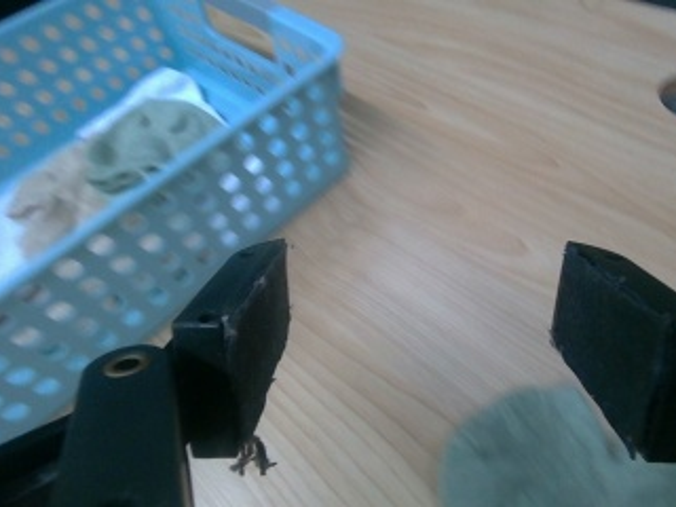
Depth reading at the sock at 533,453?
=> Looks like 17.3 cm.
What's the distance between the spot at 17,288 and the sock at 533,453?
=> Estimated: 20.5 cm.
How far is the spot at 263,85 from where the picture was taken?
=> It's roughly 31.1 cm from the lens.
